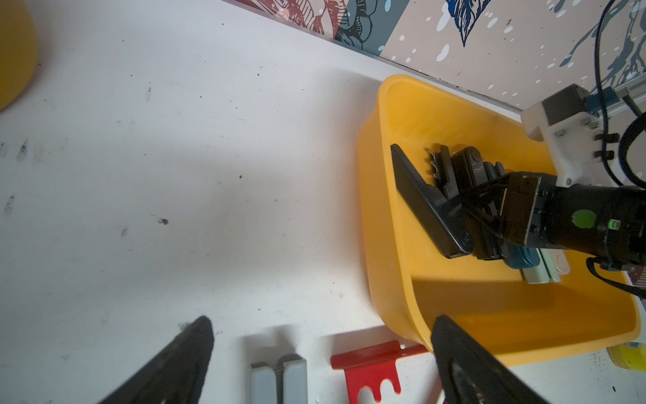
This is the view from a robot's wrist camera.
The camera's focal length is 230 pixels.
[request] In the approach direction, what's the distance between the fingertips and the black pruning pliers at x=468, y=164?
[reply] 21.8 cm.
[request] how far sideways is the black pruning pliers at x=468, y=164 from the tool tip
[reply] It comes to 19.2 cm to the right.
